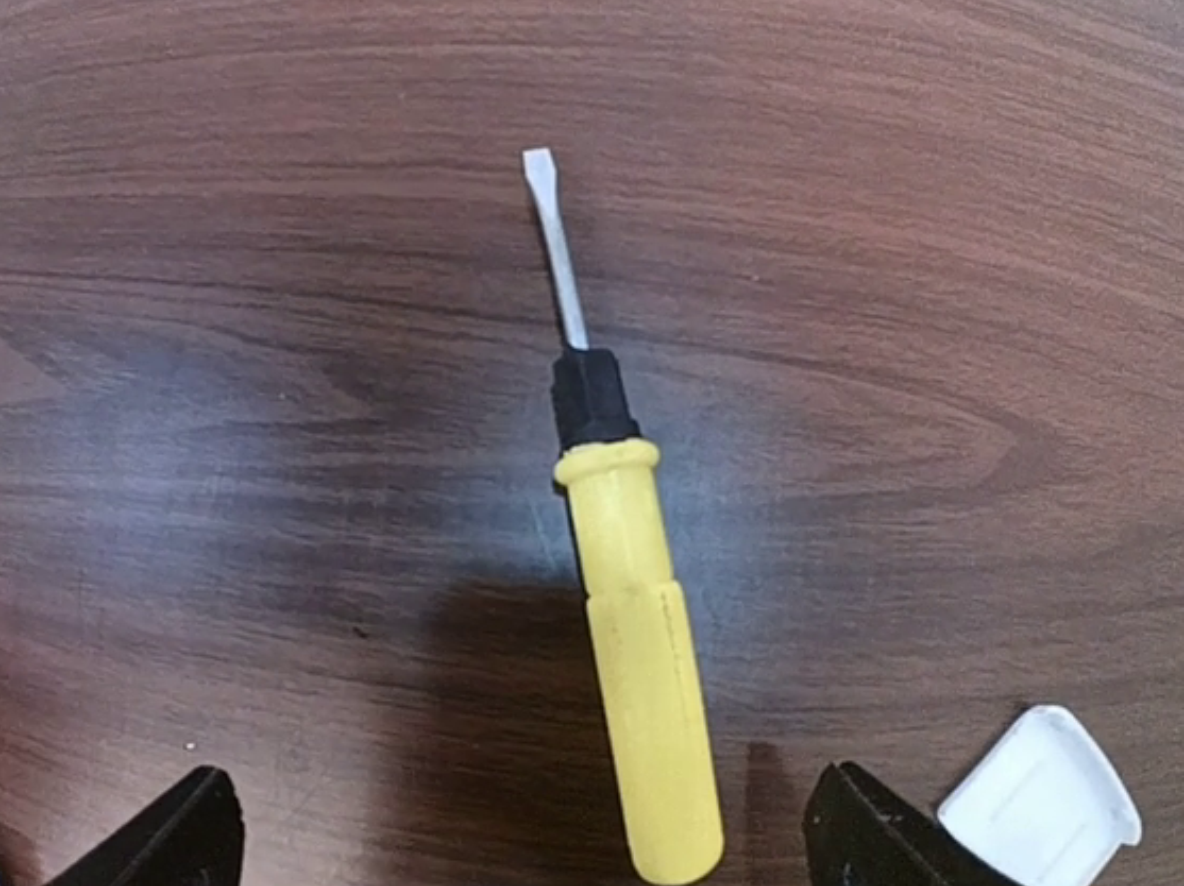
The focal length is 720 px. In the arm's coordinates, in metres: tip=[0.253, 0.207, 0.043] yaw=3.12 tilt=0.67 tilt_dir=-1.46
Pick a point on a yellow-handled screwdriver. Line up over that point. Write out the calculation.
Yellow-handled screwdriver: pixel (645, 672)
Where the gripper would land: (546, 766)
Offset right in the image ~ 0.019 m
Offset up in the image ~ 0.019 m
Image right, in the arm's axes = (cos(yaw), sin(yaw)) = (cos(3.12), sin(3.12)) = (-1.000, 0.022)
Image up, in the arm's axes = (-sin(yaw), cos(yaw)) = (-0.022, -1.000)
Move = offset right * image right + offset up * image up = 0.019 * (-1.000, 0.022) + 0.019 * (-0.022, -1.000) = (-0.019, -0.019) m
Target = tip + move = (0.253, 0.207) + (-0.019, -0.019) = (0.234, 0.188) m
Distance to move = sqrt((-0.019)**2 + (-0.019)**2) = 0.027 m
Lined up before the move (within 0.02 m)? 0.027 >= 0.02, so no
